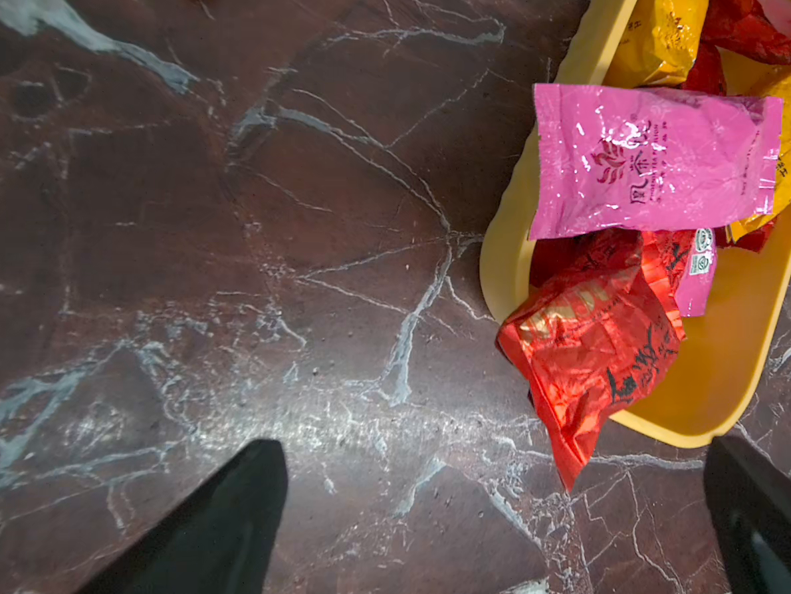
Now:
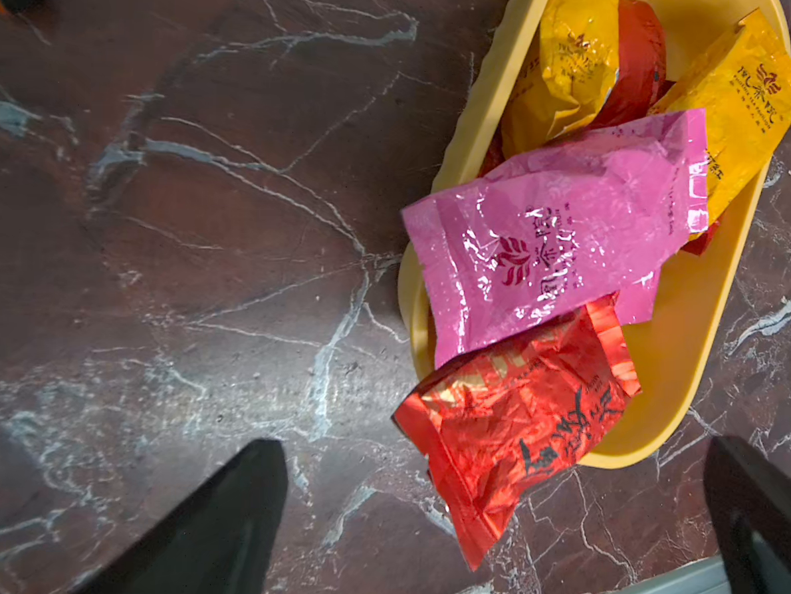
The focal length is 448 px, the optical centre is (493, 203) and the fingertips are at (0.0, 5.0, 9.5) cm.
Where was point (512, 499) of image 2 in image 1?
[599, 426]
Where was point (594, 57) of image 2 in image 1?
[681, 41]
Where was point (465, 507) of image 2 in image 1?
[554, 434]
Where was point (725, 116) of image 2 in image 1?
out of view
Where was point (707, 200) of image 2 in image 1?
[773, 189]
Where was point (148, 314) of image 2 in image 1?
[265, 264]
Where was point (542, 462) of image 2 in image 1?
[624, 391]
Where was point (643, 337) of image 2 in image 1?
[696, 330]
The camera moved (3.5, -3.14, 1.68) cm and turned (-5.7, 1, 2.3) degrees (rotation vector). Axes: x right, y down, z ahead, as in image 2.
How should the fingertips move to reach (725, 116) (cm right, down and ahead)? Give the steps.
Match in image 1: out of view, so can't triangulate
Depth: about 20.7 cm
Right of the camera: about 10.7 cm
Down from the camera: about -3.8 cm
Offset = (right, down, depth) - fingertips = (10.7, -3.8, 20.7) - (0.0, 5.0, 9.5) = (10.7, -8.8, 11.2) cm
Would the fingertips close on that exact spot? no
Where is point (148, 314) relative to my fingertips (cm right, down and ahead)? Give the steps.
Match in image 1: (265, 264)
Lens distortion: small
With the camera's turn undone = (265, 264) rotated by (5.7, -1, -2.3) degrees = (259, 229)
Parallax in x = 259 - 148 = 111 px
Pixels from centre = 259 - 493 = -234 px
Depth = (focal length * move right - pixels from centre * move ahead) / parallax = (448 * 3.5 - (-234) * 1.68) / 111 = (1568 - (-393.12)) / 111 = 1961.12 / 111 = 17.7 cm
Right of the camera: about -13.7 cm
Down from the camera: about 4.1 cm
Offset = (right, down, depth) - fingertips = (-13.7, 4.1, 17.7) - (0.0, 5.0, 9.5) = (-13.7, -0.9, 8.2) cm
Would the fingertips close on that exact spot? no
